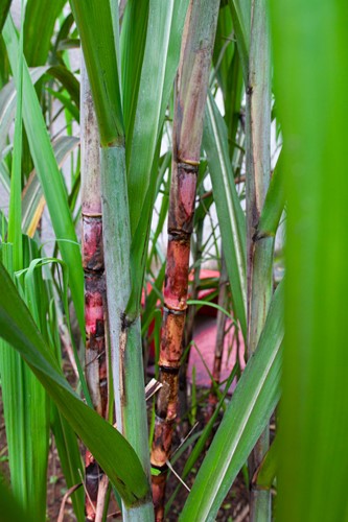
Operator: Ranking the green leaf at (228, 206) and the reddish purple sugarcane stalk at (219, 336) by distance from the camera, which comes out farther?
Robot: reddish purple sugarcane stalk
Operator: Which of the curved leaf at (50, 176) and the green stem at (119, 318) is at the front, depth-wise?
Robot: green stem
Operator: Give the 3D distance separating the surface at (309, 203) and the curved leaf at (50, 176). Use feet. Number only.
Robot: 2.3
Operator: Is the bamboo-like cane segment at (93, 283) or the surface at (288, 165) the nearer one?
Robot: surface at (288, 165)
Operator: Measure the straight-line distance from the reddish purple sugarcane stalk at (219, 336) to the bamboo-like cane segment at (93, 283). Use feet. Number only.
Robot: 2.9
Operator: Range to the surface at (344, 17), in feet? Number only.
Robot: 2.1
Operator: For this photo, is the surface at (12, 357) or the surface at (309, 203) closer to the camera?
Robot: surface at (309, 203)
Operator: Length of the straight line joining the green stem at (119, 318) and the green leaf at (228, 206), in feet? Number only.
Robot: 1.3
